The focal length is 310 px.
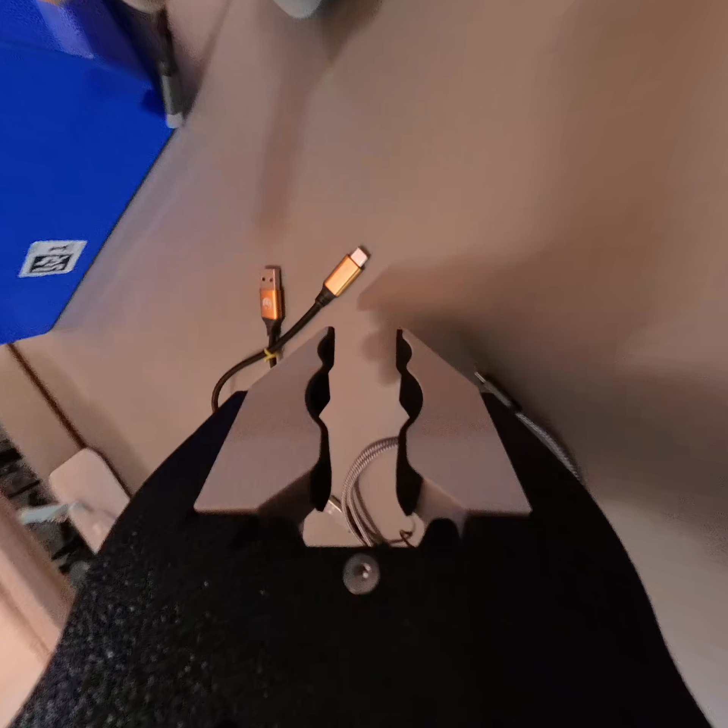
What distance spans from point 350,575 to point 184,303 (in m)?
0.232

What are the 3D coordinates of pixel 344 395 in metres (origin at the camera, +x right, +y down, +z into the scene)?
(-0.012, 0.020, 0.197)

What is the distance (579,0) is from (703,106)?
0.057 metres

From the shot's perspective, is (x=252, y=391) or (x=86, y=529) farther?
(x=86, y=529)

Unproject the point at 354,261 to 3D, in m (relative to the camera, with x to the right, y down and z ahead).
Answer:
(-0.005, -0.055, 0.163)

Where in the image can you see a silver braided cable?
(351, 485)

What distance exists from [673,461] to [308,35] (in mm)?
260

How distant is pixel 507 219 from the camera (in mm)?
136

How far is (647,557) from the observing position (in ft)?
0.512

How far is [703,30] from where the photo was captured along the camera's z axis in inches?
3.94

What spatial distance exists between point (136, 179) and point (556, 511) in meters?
0.277

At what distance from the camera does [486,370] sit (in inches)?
6.26

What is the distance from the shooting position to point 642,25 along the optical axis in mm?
105

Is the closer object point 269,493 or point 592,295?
point 269,493

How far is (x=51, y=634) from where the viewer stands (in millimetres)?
231

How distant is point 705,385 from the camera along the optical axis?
0.127 m

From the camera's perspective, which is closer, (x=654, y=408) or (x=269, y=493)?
(x=269, y=493)

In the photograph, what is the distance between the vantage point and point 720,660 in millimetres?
157
